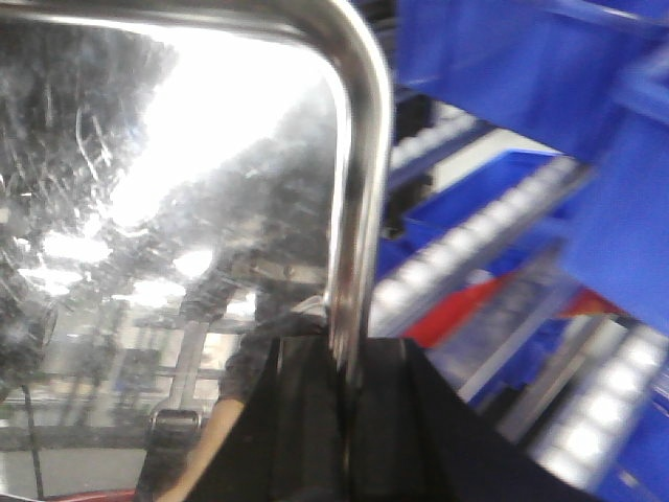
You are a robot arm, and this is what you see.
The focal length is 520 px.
range to the silver tray near [157, 156] (centimetres) = 14.1
the point at [71, 83] camera distance (centimetres) = 13.5
less depth (the point at [218, 379] vs the point at [400, 432]) = point at [400, 432]
camera depth of the point at [159, 429] (centimetres) = 16.0
Distance (the point at [159, 429], the silver tray near [157, 156]) (centimetres) = 8.3
